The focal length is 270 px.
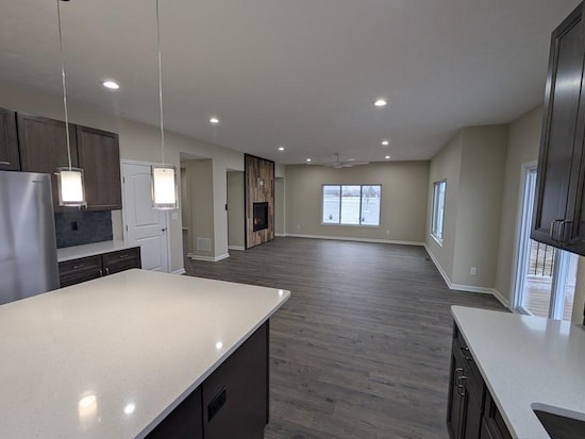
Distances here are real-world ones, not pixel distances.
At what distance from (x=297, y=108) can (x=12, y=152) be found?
9.70 ft

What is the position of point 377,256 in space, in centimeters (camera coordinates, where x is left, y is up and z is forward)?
(-219, -97, 702)

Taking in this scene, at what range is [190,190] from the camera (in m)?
6.57

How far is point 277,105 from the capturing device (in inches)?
137

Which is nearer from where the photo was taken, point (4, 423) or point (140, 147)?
point (4, 423)

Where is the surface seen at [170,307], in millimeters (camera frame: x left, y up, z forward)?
(703, -513, 1601)

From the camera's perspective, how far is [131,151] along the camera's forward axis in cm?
428

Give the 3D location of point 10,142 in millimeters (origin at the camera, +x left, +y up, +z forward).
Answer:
(2609, 706, 2612)

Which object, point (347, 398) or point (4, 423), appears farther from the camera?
point (347, 398)

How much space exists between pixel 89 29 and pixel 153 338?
213 cm

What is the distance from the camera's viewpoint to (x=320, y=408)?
205 cm

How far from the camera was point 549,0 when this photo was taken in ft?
5.04

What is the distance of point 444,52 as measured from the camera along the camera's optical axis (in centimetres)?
211

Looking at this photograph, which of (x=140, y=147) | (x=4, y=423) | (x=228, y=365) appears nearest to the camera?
(x=4, y=423)

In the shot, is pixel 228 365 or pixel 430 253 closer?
pixel 228 365

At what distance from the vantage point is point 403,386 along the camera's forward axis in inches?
89.7

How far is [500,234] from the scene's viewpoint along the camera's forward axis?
13.6 ft

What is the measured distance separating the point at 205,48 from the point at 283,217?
26.7ft

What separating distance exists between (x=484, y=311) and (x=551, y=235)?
1.96 feet

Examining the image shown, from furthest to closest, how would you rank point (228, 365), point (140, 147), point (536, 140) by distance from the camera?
1. point (140, 147)
2. point (536, 140)
3. point (228, 365)

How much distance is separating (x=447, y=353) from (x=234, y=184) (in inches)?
248

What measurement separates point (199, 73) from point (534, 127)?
12.6ft

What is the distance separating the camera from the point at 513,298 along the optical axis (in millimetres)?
3622
